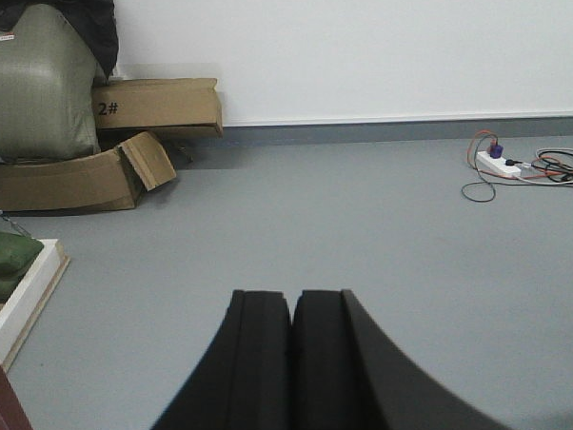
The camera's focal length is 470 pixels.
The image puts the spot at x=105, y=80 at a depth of 2.02 meters.
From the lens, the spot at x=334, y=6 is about 2.00 meters away.
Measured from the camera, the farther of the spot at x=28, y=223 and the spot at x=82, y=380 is the spot at x=28, y=223.
